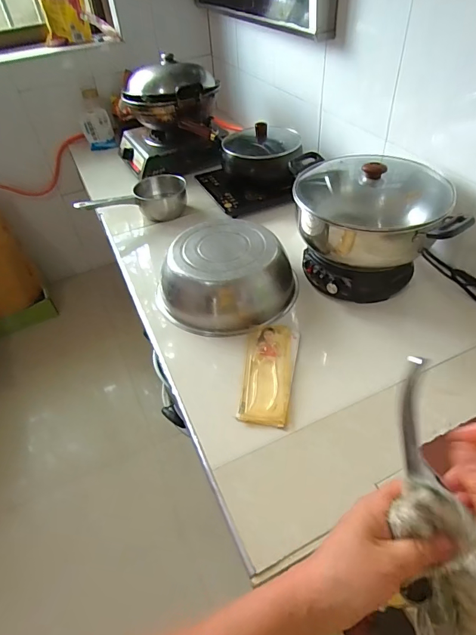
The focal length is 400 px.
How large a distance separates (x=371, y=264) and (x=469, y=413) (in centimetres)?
34.4

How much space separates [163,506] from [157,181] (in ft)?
4.485

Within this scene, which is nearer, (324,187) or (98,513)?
(324,187)

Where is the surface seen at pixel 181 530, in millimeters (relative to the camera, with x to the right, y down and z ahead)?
(-248, 928, 1742)

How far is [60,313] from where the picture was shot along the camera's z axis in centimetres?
205.0

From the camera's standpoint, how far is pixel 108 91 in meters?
1.717

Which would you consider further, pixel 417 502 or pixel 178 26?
pixel 178 26

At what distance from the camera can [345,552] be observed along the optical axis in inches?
10.82

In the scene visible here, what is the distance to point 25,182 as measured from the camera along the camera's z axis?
1.794 m

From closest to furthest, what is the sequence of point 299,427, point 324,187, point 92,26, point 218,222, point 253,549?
point 253,549, point 299,427, point 218,222, point 324,187, point 92,26

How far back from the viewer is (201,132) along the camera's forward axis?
1359 millimetres

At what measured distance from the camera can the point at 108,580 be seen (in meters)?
1.737

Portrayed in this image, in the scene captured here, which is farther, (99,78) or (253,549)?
(99,78)

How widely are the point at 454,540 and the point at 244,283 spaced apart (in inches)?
27.32

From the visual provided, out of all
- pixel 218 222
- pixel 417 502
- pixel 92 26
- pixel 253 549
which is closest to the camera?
pixel 417 502

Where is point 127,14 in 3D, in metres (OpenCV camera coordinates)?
(-0.434, -1.194, 1.576)

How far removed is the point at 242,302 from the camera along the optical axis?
934 millimetres

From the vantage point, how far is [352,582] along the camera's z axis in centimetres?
26.0

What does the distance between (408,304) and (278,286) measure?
1.173 feet

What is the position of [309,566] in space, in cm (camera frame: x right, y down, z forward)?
(5.0, 17.4, 28.0)

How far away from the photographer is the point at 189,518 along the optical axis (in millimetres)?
1747

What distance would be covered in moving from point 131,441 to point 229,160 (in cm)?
127.3

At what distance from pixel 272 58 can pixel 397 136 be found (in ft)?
2.620
